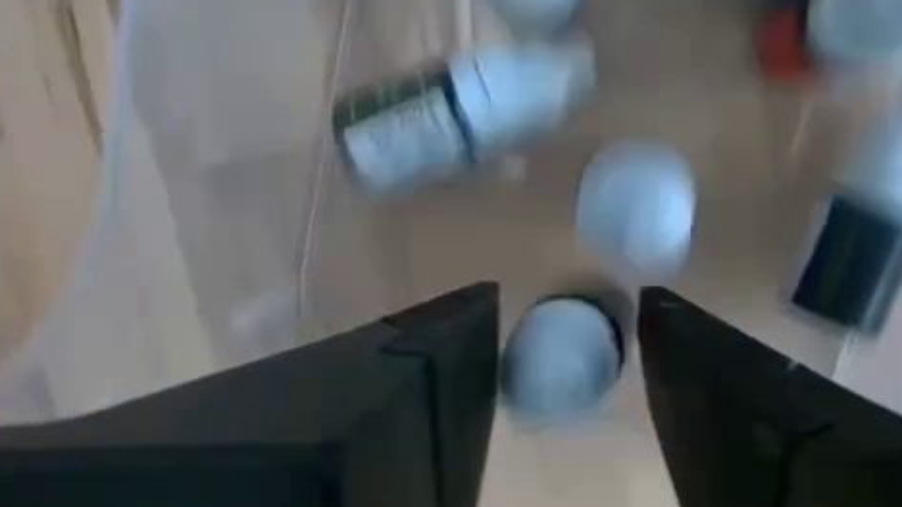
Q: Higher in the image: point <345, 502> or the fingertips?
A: the fingertips
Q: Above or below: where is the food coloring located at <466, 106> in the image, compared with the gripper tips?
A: above
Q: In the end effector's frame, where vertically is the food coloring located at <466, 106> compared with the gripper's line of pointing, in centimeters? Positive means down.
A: -3.3
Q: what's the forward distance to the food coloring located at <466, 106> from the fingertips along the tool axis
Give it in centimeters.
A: 1.3
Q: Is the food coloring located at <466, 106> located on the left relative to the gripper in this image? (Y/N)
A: Y
